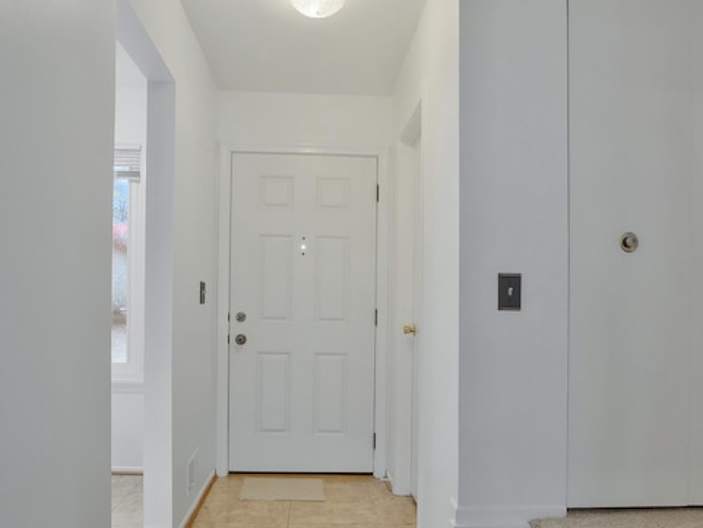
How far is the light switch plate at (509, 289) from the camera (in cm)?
154.5
